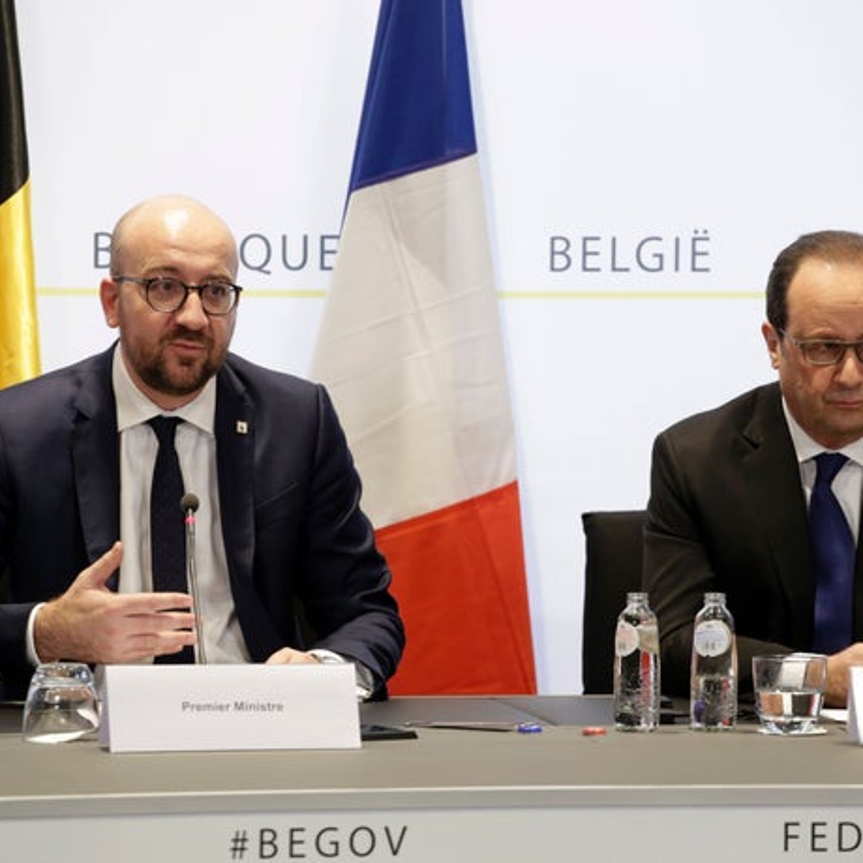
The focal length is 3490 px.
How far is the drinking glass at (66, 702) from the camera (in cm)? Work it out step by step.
Edge pixels: (60, 662), (60, 743)
Physical size across the line of sight ≈ 11.4 cm
Size in the image = 743 - 662 = 81 px
Depth = focal length · physical size / size in the image = 3490 · 11.4 / 81 = 491.2 cm
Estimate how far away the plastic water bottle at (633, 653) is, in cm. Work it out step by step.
Edge pixels: (637, 591), (636, 730)
Physical size across the line of sight ≈ 21.1 cm
Size in the image = √((637 - 636)² + (730 - 591)²) = 139 px
Depth = focal length · physical size / size in the image = 3490 · 21.1 / 139 = 529.8 cm
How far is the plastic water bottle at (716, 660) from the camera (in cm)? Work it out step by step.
Edge pixels: (714, 591), (713, 729)
Physical size across the line of sight ≈ 21.2 cm
Size in the image = √((714 - 713)² + (729 - 591)²) = 138 px
Depth = focal length · physical size / size in the image = 3490 · 21.2 / 138 = 536.1 cm
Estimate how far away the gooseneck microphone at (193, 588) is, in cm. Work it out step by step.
Edge pixels: (189, 493), (197, 663)
Physical size across the line of sight ≈ 26.2 cm
Size in the image = √((197 - 189)² + (663 - 493)²) = 170 px
Depth = focal length · physical size / size in the image = 3490 · 26.2 / 170 = 537.9 cm
